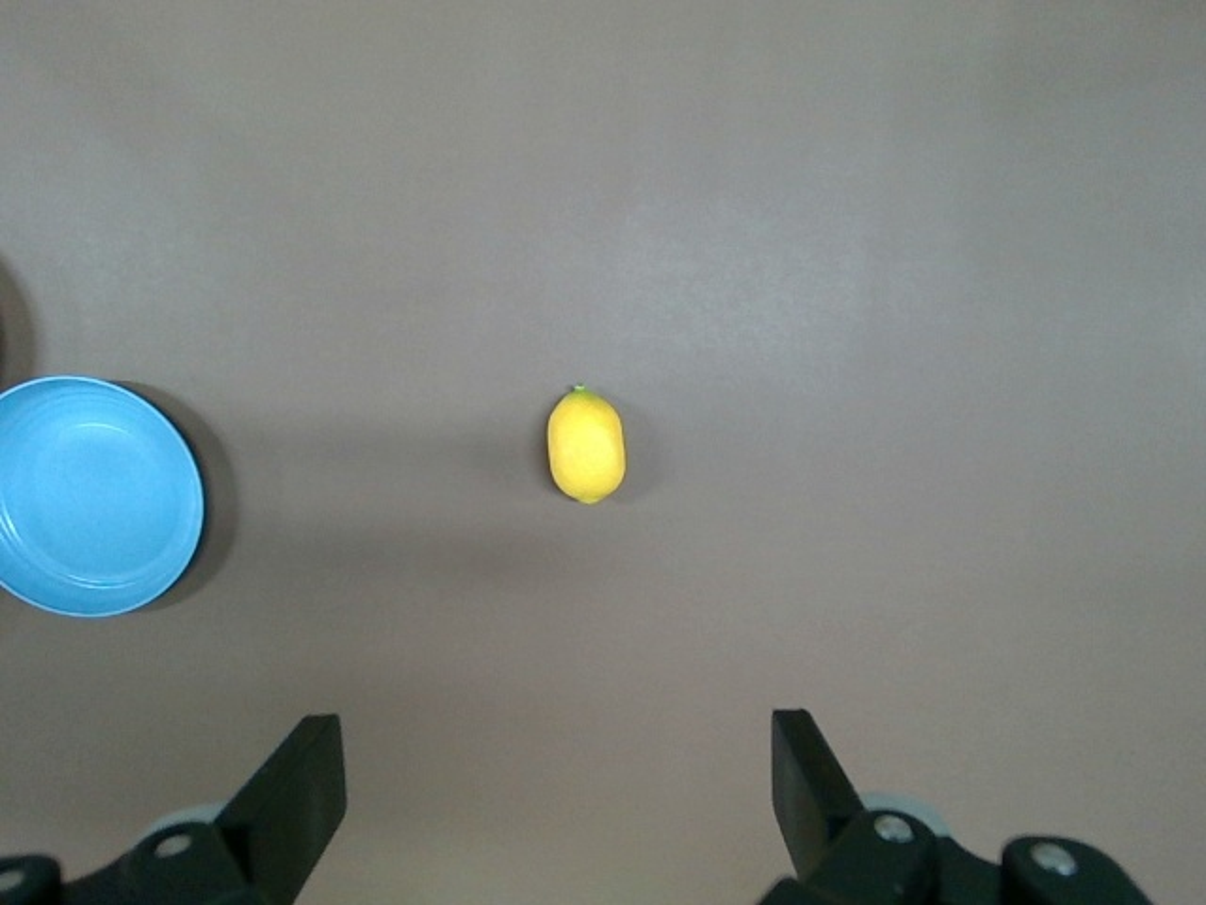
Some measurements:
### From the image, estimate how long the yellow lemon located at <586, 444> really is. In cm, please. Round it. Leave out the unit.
9

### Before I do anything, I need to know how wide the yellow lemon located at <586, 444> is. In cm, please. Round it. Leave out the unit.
6

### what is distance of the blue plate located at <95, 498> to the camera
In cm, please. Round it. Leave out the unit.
61

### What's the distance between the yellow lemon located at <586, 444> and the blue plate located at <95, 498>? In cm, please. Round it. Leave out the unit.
42

